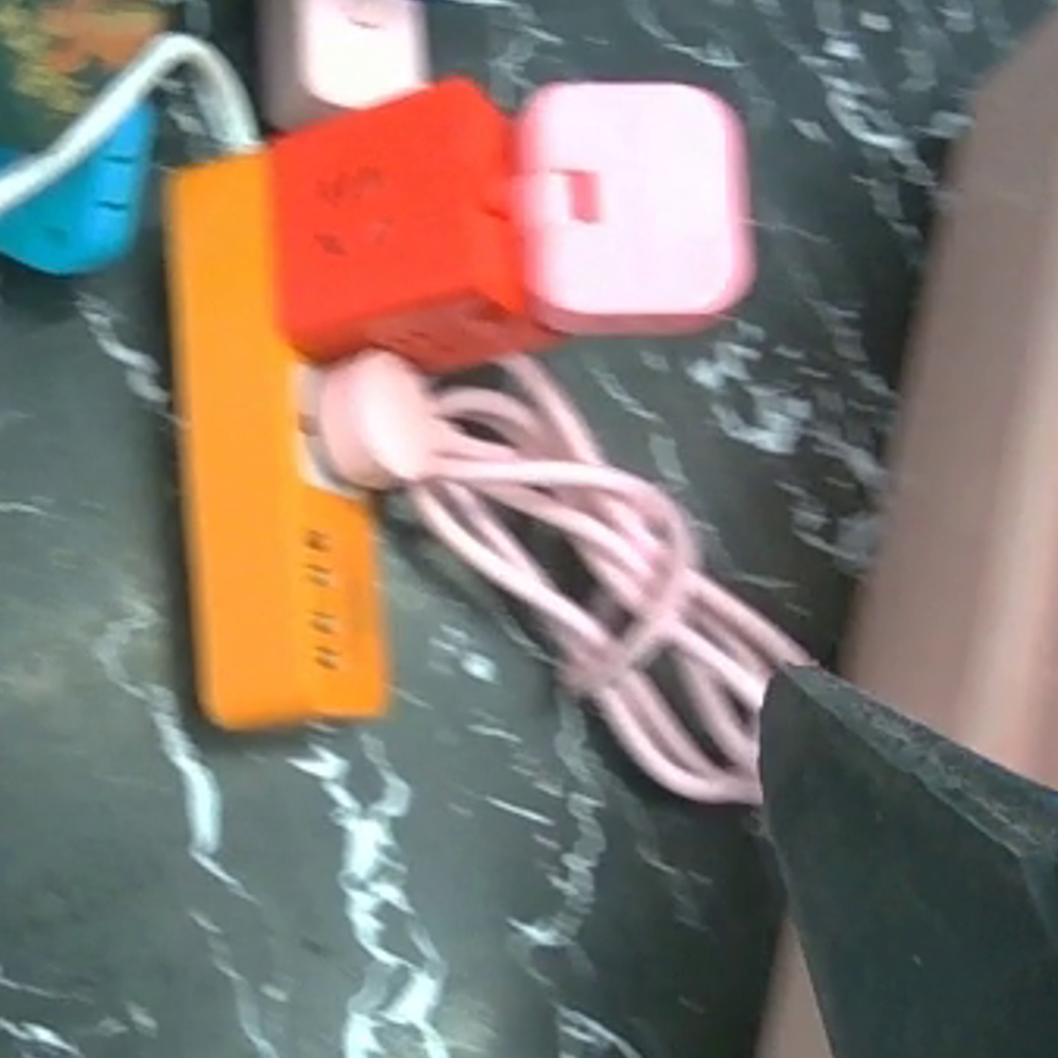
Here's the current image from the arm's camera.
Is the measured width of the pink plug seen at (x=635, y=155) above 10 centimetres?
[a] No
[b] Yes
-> a
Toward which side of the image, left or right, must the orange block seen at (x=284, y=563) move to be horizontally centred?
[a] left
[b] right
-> b
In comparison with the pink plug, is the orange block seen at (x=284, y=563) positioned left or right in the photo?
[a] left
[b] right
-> a
